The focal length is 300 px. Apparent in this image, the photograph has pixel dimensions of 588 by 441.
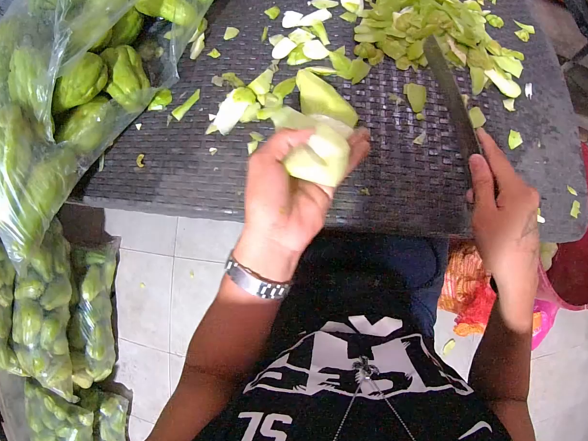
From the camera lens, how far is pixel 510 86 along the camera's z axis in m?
0.34

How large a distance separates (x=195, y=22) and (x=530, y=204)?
0.52 metres

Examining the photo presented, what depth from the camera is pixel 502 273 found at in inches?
8.83

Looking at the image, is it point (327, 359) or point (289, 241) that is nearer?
point (289, 241)

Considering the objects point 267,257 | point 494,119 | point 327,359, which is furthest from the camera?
point 494,119

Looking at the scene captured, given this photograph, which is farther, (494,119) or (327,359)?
(494,119)

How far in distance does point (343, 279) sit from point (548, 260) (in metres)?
0.86

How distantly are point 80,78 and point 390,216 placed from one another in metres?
0.44

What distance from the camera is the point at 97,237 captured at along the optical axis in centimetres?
98.8

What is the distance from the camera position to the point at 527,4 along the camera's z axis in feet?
1.17

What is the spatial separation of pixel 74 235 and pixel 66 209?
10.8 centimetres

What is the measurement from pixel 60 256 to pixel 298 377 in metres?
0.93

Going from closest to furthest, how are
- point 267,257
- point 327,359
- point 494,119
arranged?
point 267,257 < point 327,359 < point 494,119

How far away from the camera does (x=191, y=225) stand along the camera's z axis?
3.563 feet

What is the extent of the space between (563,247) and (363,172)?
3.120 feet

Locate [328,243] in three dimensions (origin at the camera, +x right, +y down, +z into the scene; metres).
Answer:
(0.041, 0.028, 0.356)

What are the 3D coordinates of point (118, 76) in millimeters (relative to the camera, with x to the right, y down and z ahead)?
(-249, -201, 333)

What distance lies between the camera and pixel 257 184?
10.03 inches

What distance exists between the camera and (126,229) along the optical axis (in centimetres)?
106.1

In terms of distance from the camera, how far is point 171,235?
1.07 metres

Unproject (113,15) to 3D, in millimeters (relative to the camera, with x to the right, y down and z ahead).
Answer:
(-243, -273, 274)

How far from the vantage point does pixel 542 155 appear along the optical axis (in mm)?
335
